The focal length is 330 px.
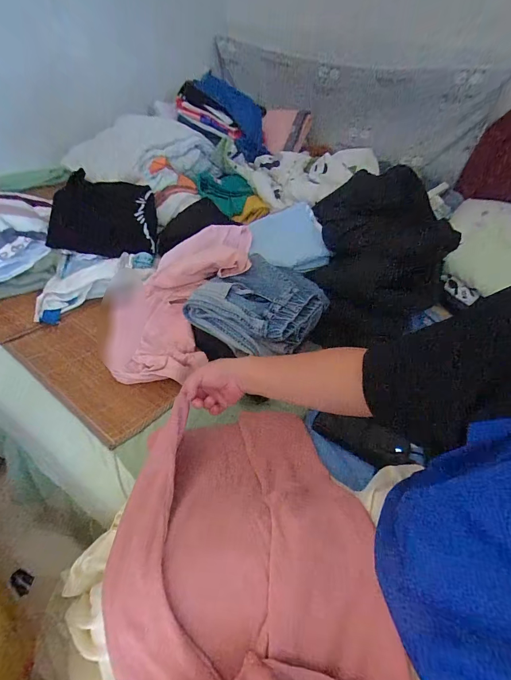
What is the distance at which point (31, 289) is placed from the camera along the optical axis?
0.805m

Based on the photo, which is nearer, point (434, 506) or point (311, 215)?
point (434, 506)

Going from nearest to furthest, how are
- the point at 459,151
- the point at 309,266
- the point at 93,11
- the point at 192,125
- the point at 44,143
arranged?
the point at 309,266, the point at 93,11, the point at 44,143, the point at 192,125, the point at 459,151

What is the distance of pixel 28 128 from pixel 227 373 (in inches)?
53.02

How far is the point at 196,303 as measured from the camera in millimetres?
629

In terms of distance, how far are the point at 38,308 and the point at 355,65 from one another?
144.0cm

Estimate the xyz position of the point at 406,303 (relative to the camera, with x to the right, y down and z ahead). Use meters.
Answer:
(0.390, -0.096, 0.858)

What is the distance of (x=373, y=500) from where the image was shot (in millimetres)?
364

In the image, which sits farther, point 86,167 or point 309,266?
point 86,167

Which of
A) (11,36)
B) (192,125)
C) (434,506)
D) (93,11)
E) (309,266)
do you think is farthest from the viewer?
(192,125)

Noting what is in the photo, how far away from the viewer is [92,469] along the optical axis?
0.532m

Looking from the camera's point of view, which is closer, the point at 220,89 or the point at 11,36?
the point at 11,36

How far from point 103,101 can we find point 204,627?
153.0cm

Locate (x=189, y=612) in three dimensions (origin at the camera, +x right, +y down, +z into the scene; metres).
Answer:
(-0.057, 0.236, 0.286)

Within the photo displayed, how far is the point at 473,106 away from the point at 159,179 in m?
1.654

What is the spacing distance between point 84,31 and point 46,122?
37.7 cm

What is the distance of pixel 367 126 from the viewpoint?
164.7 cm

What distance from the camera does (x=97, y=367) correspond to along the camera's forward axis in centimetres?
67.6

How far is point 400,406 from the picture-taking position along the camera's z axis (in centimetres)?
54.0

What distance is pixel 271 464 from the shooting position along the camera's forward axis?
0.484 meters

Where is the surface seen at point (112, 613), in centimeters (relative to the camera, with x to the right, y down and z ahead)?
(-12.6, 24.1, 29.2)

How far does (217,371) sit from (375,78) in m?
1.599

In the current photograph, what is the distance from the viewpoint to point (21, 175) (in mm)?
1328
